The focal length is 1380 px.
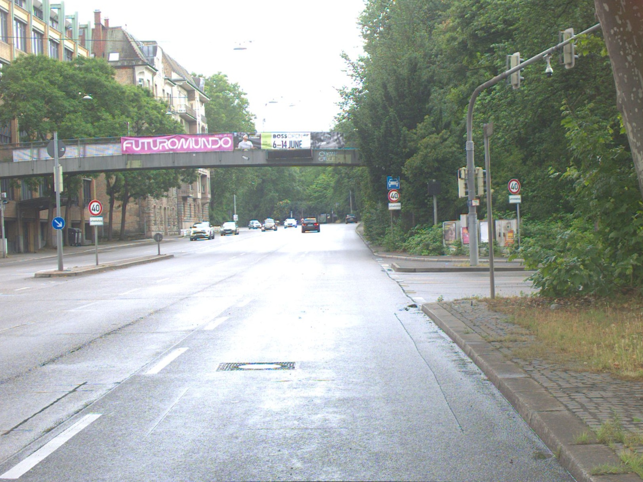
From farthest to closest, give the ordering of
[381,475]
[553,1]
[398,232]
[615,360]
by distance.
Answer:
[398,232] → [553,1] → [615,360] → [381,475]

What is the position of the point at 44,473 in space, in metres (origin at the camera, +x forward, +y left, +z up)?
(8.55, 1.71, -1.43)

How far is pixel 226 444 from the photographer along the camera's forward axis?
9.62 metres

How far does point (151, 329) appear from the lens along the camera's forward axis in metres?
20.4

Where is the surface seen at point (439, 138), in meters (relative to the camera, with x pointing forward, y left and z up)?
(60.47, -5.19, 4.49)

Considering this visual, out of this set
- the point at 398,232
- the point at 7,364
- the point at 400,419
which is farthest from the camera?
the point at 398,232

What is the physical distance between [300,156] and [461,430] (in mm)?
64757

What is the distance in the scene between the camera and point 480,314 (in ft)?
66.5

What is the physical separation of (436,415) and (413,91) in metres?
54.3

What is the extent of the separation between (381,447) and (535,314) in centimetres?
1055

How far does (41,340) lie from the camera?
18931 mm

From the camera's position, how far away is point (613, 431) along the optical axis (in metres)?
8.99

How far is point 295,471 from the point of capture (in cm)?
848

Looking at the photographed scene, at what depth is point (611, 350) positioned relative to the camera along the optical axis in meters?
14.0

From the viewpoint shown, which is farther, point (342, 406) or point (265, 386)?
point (265, 386)

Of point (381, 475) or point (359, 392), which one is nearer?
point (381, 475)

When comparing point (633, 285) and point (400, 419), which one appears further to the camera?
point (633, 285)

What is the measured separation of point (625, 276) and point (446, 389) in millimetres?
9152

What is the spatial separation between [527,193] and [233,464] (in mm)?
45572

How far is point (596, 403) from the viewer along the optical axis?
10472 mm

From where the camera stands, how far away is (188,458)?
8969 mm

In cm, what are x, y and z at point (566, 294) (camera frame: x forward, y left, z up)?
(2251, -400, -87)

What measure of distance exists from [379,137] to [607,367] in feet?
171
